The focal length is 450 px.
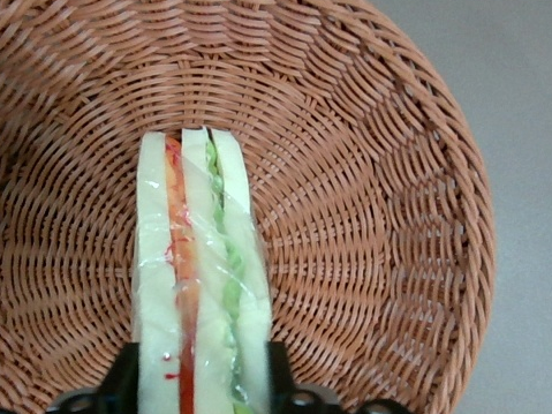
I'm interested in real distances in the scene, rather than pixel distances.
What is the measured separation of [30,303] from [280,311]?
0.136 metres

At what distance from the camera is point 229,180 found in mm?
195

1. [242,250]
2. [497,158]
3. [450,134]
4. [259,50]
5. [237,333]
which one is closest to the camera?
[237,333]

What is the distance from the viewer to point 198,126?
0.238m

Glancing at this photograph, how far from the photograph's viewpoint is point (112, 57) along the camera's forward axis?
0.227m

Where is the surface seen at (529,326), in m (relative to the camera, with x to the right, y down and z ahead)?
(0.155, 0.073, 0.274)

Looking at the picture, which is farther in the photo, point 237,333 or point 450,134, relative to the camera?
point 450,134

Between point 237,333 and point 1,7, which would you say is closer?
point 237,333

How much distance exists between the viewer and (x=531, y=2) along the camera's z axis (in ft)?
0.840

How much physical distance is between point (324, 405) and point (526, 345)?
21.9 cm

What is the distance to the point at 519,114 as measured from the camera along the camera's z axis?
26.2 cm

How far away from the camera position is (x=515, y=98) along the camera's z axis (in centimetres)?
26.1

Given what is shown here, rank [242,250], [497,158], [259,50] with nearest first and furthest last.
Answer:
[242,250]
[259,50]
[497,158]

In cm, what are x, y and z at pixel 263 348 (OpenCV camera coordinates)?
(-0.4, 4.8, 15.2)

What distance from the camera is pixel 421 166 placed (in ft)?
0.735

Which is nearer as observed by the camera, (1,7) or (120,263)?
(1,7)

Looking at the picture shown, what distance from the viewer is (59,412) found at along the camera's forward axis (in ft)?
0.351

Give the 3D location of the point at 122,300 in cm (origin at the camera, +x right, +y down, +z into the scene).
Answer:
(-8.4, 5.1, 24.2)

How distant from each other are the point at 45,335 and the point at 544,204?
296 millimetres

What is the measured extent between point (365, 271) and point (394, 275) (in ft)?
0.053

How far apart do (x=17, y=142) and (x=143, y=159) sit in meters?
0.089

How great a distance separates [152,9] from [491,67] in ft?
0.618

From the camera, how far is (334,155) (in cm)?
24.4
